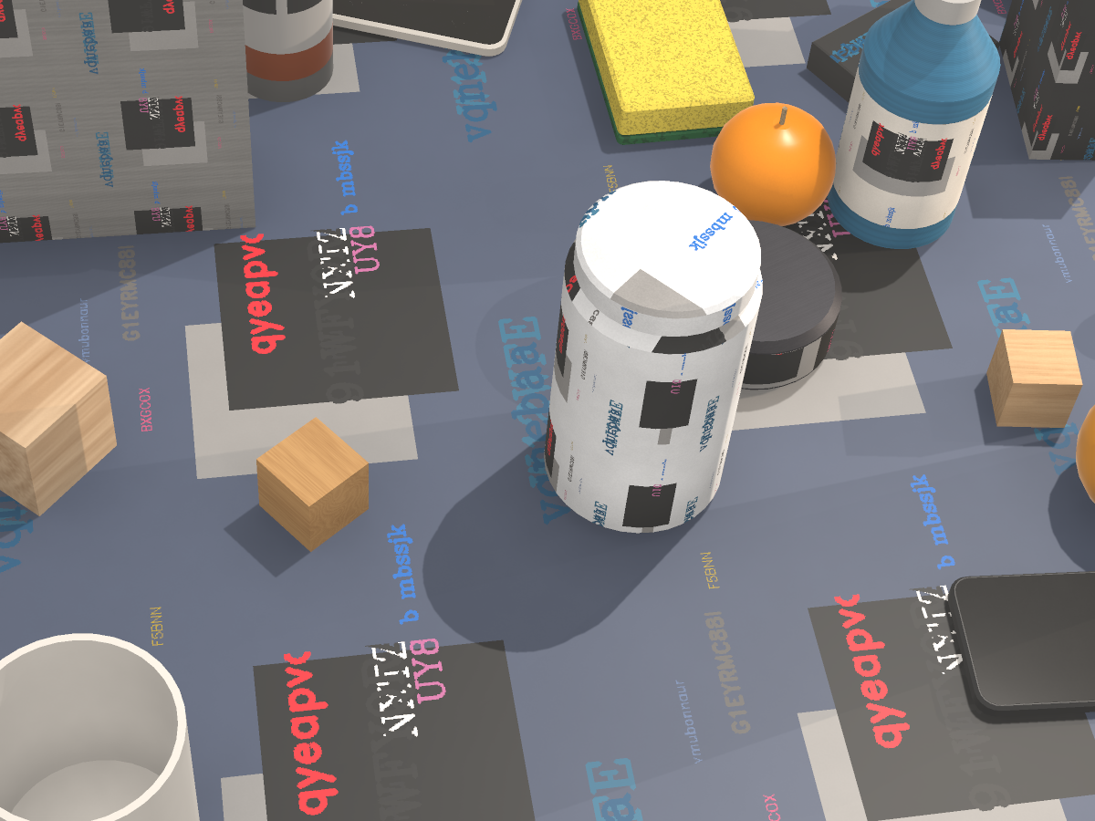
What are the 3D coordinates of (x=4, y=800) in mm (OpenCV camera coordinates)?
(-213, 153, 831)

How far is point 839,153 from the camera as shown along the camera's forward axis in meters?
1.064

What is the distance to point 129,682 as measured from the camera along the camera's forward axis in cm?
80.7

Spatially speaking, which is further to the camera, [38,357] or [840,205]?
[840,205]

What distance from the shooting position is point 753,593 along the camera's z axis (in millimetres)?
937

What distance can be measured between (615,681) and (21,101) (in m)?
0.376

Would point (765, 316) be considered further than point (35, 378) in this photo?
Yes

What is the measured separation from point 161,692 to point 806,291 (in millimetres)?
376

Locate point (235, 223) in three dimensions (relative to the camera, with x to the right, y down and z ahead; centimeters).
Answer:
(-15.4, -9.3, 104.6)

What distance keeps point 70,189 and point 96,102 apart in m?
0.058

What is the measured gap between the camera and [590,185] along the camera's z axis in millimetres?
1085

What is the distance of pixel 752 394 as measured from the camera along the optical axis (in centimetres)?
100.7

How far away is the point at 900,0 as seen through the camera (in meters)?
1.160

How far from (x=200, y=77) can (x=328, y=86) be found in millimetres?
157

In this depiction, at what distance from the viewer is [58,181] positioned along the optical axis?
1.006 meters

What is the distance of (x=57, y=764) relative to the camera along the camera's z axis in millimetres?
852

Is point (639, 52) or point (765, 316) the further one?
point (639, 52)

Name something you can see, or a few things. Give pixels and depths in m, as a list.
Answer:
- jar (651, 354): 0.848 m
